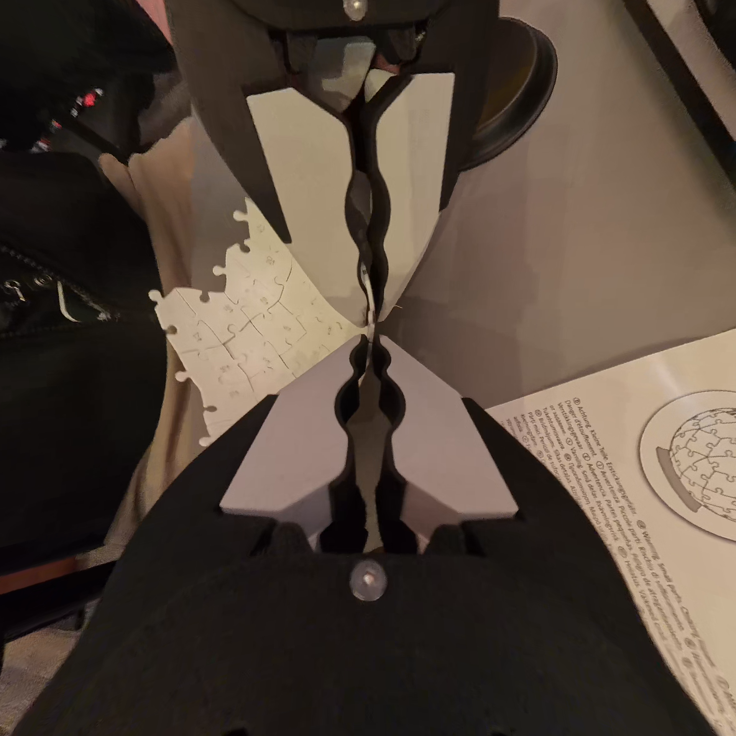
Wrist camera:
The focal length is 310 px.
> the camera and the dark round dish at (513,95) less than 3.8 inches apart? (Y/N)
N.
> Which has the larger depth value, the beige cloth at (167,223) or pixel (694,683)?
That's the beige cloth at (167,223).
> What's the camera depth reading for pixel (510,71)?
I'd estimate 6.3 inches.
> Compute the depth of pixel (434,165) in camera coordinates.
About 4.3 inches.
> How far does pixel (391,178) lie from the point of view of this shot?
Its depth is about 4.2 inches.
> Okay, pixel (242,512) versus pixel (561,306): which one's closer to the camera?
Pixel (242,512) is nearer the lens.
